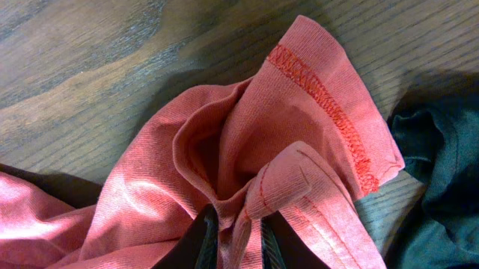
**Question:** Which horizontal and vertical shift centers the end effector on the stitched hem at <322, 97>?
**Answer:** 3.4 centimeters to the right; 4.4 centimeters up.

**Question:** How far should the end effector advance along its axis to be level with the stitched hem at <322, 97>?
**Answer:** About 2.4 centimeters.

